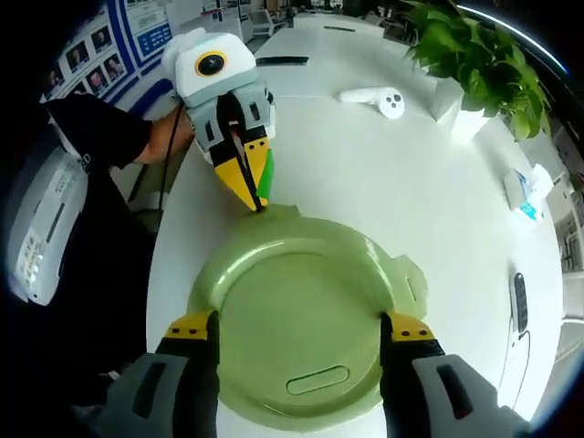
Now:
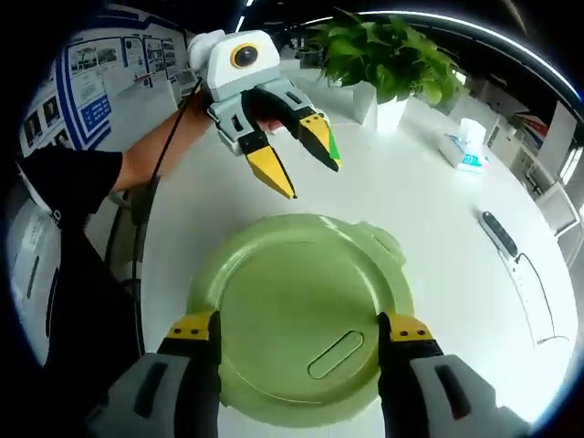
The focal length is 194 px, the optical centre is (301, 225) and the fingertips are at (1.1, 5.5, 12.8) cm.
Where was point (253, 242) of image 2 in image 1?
[265, 245]
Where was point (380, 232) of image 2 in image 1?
[414, 273]
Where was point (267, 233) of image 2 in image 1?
[281, 237]
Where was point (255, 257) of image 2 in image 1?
[264, 262]
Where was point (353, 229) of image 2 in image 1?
[389, 263]
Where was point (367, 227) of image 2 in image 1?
[406, 265]
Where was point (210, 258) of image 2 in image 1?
[218, 255]
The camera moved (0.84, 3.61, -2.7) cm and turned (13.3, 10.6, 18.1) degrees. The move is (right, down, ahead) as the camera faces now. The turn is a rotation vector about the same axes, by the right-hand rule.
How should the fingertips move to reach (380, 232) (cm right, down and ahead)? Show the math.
Match in image 1: (414, 273)
Lens distortion: large, but it mostly cancels out here
With the camera's turn undone = (414, 273) rotated by (-13.3, -10.6, -18.1) degrees = (391, 284)
Disparity in y = 284 − 232 = 52 px
Pixels from centre = 284 − 225 = 59 px
Depth = (focal length × move down − pixels from centre × move ahead) ÷ disparity = (194 × 3.61 − 59 × (-2.7)) ÷ 52 = (700.34 − (-159.3)) ÷ 52 = 859.64 ÷ 52 = 16.5 cm
Right of the camera ≈ 7.1 cm
Down from the camera ≈ 0.6 cm
From the fingertips = (right, down, depth) − fingertips = (7.1, 0.6, 16.5) − (1.1, 5.5, 12.8) = (6.0, -4.9, 3.7) cm
Between the fingers? no
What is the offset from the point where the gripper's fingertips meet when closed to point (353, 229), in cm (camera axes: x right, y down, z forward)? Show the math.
Match in image 1: (389, 263)
Lens distortion: small
With the camera's turn undone = (389, 263) rotated by (-13.3, -10.6, -18.1) degrees = (367, 283)
Disparity in y = 283 − 229 = 54 px
Pixels from centre = 283 − 225 = 58 px
Depth = (focal length × move down − pixels from centre × move ahead) ÷ disparity = (194 × 3.61 − 58 × (-2.7)) ÷ 54 = (700.34 − (-156.6)) ÷ 54 = 856.94 ÷ 54 = 15.9 cm
Right of the camera ≈ 4.4 cm
Down from the camera ≈ 0.4 cm
From the fingertips = (right, down, depth) − fingertips = (4.4, 0.4, 15.9) − (1.1, 5.5, 12.8) = (3.3, -5.1, 3.1) cm
Between the fingers? no
